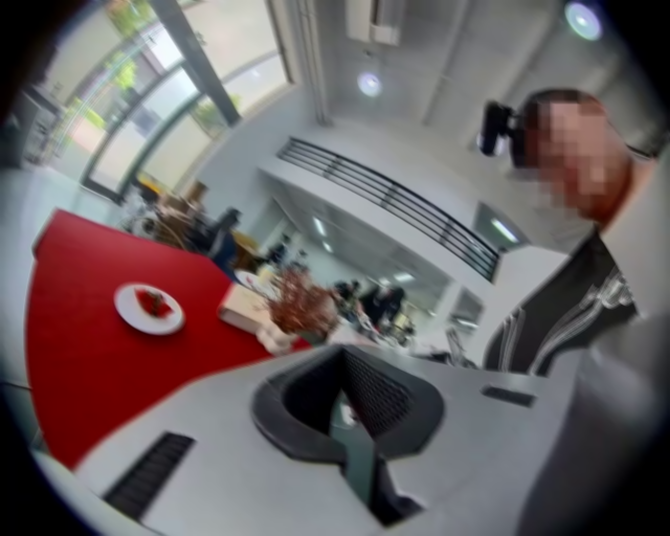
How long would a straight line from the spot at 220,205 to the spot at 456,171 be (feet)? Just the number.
19.8

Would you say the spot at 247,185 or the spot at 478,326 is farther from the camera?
spot at 247,185

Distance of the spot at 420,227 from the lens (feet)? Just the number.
10.6

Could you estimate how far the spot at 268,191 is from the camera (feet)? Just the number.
13.8

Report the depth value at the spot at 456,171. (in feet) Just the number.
10.7

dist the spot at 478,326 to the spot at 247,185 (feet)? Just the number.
20.8

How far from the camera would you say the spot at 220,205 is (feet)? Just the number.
10.1

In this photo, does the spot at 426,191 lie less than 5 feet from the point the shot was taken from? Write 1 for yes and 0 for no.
0

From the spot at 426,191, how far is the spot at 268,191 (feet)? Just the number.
14.1

